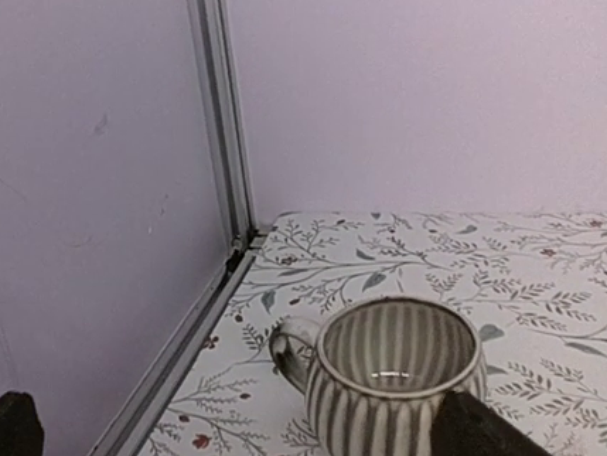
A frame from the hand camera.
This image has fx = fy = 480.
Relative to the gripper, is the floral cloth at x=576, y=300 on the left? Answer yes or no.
No

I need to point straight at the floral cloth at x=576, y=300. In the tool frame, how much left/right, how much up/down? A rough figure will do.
Right 28 cm, then down 14 cm

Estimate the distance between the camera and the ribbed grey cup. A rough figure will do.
27 cm

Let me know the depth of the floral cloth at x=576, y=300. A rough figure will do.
32 cm

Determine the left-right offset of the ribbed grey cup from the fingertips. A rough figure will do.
Right 9 cm

